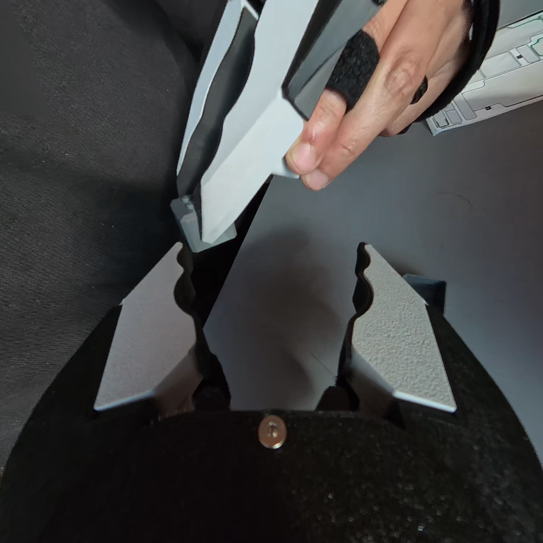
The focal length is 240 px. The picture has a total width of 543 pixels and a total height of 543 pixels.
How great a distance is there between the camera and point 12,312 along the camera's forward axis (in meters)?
0.13

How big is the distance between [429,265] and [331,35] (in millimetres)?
149

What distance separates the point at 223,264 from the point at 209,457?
0.661 ft

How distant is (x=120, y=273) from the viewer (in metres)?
0.17

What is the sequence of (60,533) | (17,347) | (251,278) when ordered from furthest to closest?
(251,278) → (17,347) → (60,533)

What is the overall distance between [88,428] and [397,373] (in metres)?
0.08

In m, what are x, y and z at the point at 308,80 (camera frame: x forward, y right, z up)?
(0.073, 0.012, 0.059)

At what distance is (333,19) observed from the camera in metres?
0.06

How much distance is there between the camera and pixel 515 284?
0.14 m

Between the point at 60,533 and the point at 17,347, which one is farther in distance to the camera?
the point at 17,347

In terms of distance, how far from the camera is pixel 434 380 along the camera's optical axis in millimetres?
62

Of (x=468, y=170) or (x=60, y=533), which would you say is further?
(x=468, y=170)

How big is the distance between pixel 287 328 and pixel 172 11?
0.919 feet

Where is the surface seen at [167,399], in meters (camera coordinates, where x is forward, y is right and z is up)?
(0.065, -0.027, -0.033)

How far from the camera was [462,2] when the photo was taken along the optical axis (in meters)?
0.09

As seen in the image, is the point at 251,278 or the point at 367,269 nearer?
the point at 367,269

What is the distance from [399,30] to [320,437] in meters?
0.13

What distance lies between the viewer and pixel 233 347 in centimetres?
19.4

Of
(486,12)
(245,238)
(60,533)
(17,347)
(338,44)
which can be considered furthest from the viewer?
(245,238)

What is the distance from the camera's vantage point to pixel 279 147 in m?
0.09

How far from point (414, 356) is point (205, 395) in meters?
0.06

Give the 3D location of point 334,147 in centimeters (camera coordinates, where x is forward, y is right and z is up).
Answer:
(10.1, 2.7, 5.3)

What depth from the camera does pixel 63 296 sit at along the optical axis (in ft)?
0.48
